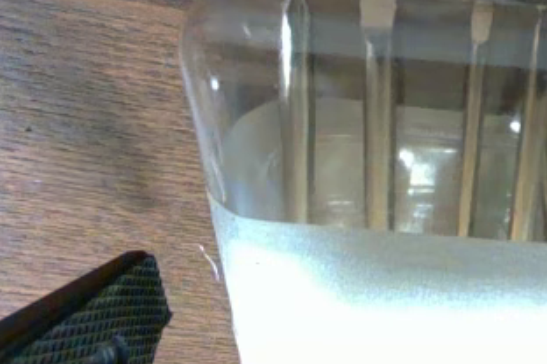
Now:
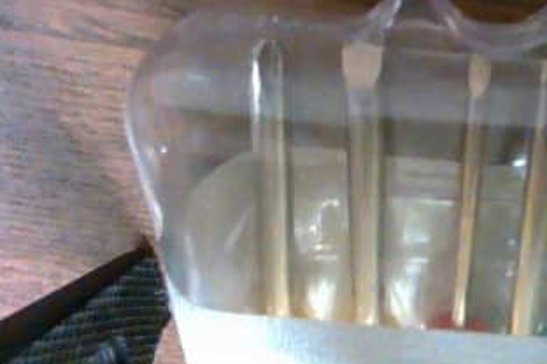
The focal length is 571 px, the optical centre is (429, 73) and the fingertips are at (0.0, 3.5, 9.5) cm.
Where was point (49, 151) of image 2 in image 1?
[95, 101]
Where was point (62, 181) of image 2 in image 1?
[105, 130]
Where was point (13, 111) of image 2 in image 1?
[64, 64]
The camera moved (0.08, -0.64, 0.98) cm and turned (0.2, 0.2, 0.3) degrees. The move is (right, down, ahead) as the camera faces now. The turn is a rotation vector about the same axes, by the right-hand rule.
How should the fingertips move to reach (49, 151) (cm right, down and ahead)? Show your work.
Same point in image 1: (95, 101)
Lens distortion: small
With the camera's turn undone = (95, 101) rotated by (-0.2, -0.2, -0.3) degrees = (92, 105)
Parallax in y = 105 - 151 = -46 px
Pixels from centre = 105 - 73 = 32 px
Depth = (focal length * move down - pixels from centre * move ahead) / parallax = (571 * (-0.64) - 32 * 0.98) / (-46) = (-365.44 - 31.36) / (-46) = -396.8 / (-46) = 8.6 cm
Right of the camera = (x - centre x) * depth / focal length = (49 - 429) * 8.6 / 571 = -5.7 cm
Down from the camera = (y - centre y) * depth / focal length = (151 - 73) * 8.6 / 571 = 1.2 cm
From the fingertips = (right, down, depth) - fingertips = (-5.7, 1.2, 8.6) - (0.0, 3.5, 9.5) = (-5.7, -2.3, -0.9) cm
If I closed now, would that point be between the fingertips? no
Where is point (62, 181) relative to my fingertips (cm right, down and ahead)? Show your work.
Same point in image 1: (105, 130)
Lens distortion: small
With the camera's turn undone = (105, 130) rotated by (-0.2, -0.2, -0.3) degrees = (103, 134)
Parallax in y = 134 - 181 = -47 px
Pixels from centre = 134 - 73 = 61 px
Depth = (focal length * move down - pixels from centre * move ahead) / parallax = (571 * (-0.64) - 61 * 0.98) / (-47) = (-365.44 - 59.78) / (-47) = -425.22 / (-47) = 9.0 cm
Right of the camera = (x - centre x) * depth / focal length = (62 - 429) * 9.0 / 571 = -5.8 cm
Down from the camera = (y - centre y) * depth / focal length = (181 - 73) * 9.0 / 571 = 1.7 cm
From the fingertips = (right, down, depth) - fingertips = (-5.8, 1.7, 9.0) - (0.0, 3.5, 9.5) = (-5.8, -1.8, -0.5) cm
If I closed now, would that point be between the fingertips? no
